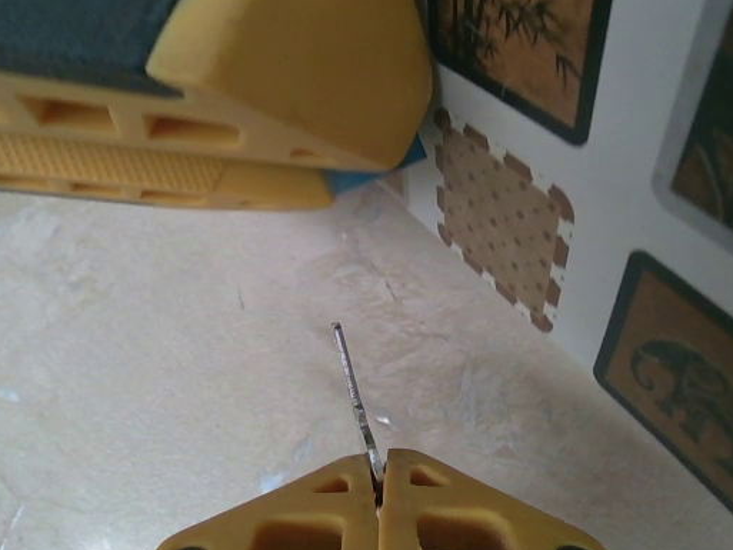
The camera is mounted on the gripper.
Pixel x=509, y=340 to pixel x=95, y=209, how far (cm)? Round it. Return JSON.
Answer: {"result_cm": 16}
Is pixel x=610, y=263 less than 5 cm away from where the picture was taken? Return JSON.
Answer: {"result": false}
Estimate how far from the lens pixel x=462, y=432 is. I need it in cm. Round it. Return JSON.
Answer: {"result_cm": 15}
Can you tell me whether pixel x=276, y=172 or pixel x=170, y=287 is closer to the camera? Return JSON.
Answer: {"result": "pixel x=276, y=172"}
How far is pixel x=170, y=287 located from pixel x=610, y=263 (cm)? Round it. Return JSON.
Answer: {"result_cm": 15}
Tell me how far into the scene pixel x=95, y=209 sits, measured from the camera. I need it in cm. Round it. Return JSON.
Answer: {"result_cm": 21}
